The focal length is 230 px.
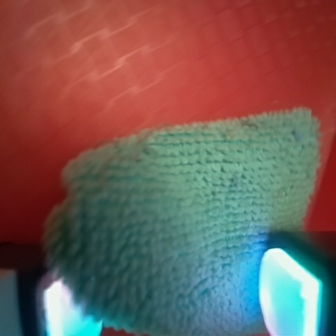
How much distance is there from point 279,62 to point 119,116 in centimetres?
6.8

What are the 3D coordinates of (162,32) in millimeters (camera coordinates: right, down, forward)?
(-2, -45, 75)

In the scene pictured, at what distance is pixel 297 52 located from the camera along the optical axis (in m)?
0.09

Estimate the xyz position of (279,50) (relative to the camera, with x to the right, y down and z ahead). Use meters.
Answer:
(0.045, -0.048, 0.090)

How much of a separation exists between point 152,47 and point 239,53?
0.03 m

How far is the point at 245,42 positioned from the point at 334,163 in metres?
0.07

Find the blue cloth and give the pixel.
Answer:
(191, 218)

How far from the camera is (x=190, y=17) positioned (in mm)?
77

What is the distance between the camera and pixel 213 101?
0.272ft

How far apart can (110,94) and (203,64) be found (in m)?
0.03

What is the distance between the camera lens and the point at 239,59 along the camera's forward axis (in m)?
0.09

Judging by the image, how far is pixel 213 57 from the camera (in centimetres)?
8.2

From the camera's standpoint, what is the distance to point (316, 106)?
98mm

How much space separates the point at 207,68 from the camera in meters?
0.08

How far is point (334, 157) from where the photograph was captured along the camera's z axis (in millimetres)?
100
